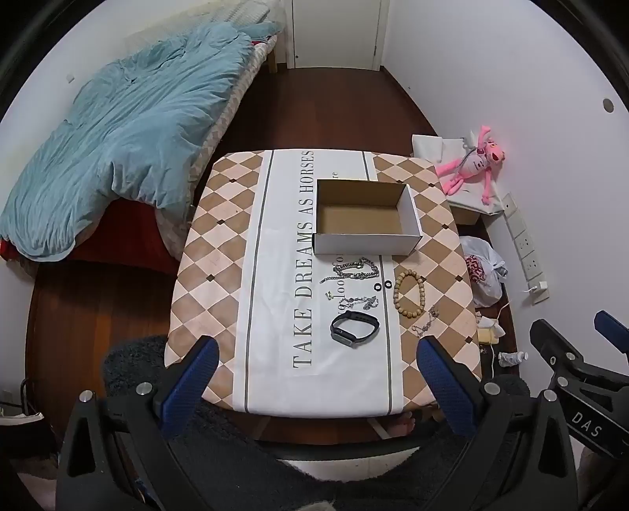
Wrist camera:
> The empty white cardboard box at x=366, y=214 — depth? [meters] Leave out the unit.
0.468
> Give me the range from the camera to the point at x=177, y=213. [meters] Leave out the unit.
0.483
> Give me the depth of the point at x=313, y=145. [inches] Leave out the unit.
48.4
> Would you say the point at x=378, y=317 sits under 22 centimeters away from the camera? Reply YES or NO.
NO
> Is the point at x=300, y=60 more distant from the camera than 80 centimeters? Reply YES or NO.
YES
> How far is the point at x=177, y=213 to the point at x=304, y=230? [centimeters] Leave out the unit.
30.7
